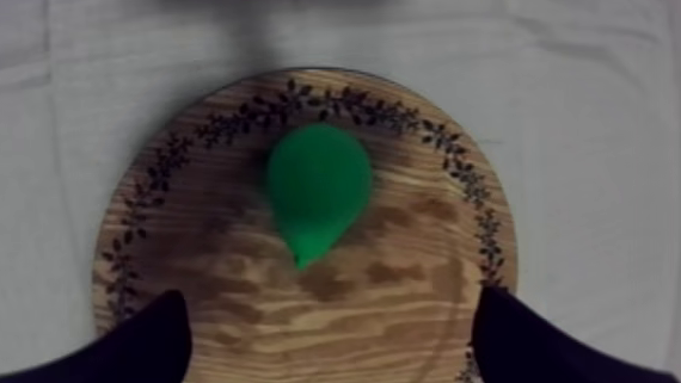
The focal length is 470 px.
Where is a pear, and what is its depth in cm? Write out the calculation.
Location: (318, 190)
Edges: (290, 133), (344, 232)
Span in the image = sqrt((344 - 290)**2 + (232 - 133)**2) = 113 px
Physical span ~ 6.3 cm
Depth = focal length * physical span / span in the image = 470 * 6.3 / 113 = 26.2 cm
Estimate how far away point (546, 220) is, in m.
0.35
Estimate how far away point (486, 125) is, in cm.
33.0
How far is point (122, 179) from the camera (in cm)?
26.5
